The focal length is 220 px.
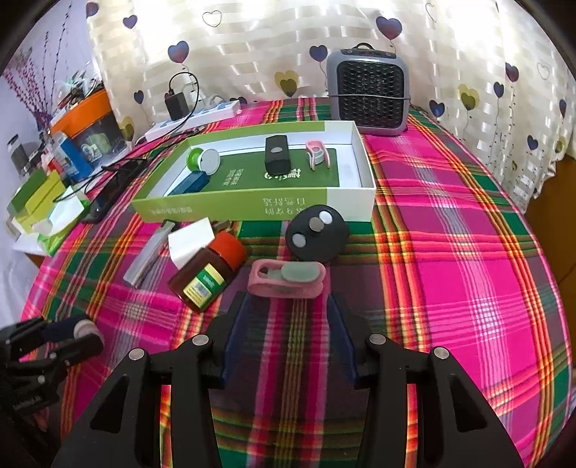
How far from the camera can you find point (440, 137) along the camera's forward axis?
282 millimetres

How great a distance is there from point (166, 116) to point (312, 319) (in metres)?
0.681

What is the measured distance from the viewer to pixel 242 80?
44.2cm

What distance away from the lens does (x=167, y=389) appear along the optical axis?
10.8 cm

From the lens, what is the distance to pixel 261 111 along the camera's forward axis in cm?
43.1

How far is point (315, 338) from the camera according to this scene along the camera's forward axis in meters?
0.124

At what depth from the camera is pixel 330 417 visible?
9.1 cm

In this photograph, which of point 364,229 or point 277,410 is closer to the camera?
point 277,410

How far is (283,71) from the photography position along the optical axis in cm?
42.1

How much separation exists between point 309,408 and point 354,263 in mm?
102

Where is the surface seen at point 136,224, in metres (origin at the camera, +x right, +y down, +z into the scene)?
(-0.181, -0.020, 0.222)

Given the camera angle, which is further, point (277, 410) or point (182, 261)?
point (182, 261)

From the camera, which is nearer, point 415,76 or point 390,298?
point 390,298

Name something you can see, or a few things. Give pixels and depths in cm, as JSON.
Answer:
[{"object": "grey heater", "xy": [367, 97], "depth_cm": 23.8}]

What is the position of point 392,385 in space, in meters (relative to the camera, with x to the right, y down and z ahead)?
(0.032, 0.044, 0.051)

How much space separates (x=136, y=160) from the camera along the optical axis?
0.337 m

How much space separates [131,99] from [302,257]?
0.658 metres

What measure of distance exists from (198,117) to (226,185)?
0.318 meters
